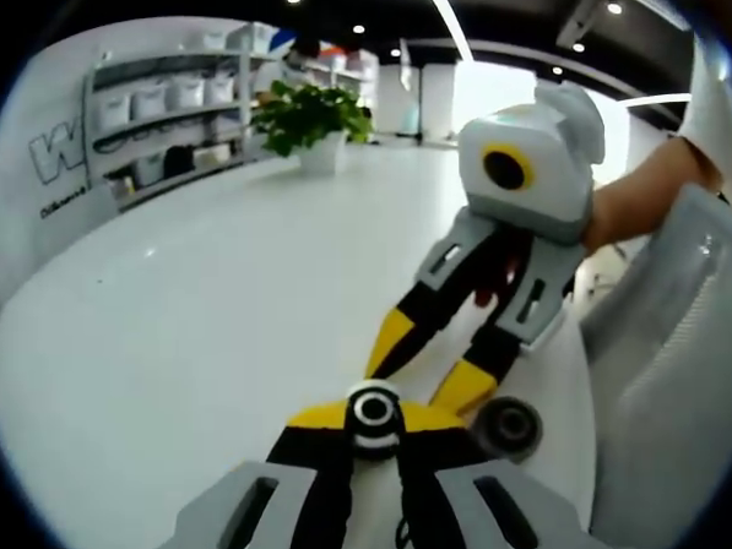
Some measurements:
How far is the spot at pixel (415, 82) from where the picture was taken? Close to 352.6 centimeters.
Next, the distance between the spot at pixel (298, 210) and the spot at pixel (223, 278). Around 22.2 centimeters.
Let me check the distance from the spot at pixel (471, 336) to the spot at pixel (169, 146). roughly 274.0 centimeters
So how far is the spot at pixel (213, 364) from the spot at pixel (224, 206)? ~44.9 centimeters
